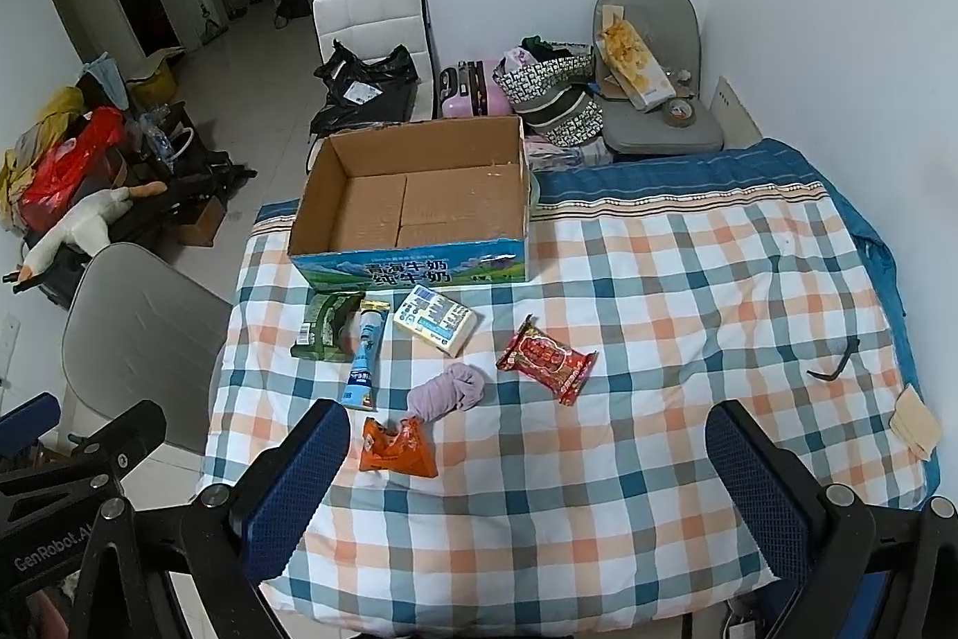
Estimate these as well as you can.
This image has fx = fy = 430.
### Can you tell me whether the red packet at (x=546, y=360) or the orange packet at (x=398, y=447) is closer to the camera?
orange packet

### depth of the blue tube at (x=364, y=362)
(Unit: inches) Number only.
20.1

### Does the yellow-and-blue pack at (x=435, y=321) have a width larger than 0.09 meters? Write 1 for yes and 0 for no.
0

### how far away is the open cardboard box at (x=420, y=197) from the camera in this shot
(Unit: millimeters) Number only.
680

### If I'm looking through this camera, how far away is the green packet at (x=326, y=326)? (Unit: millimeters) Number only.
515

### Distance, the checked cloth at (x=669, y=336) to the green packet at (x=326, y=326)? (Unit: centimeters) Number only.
45.1

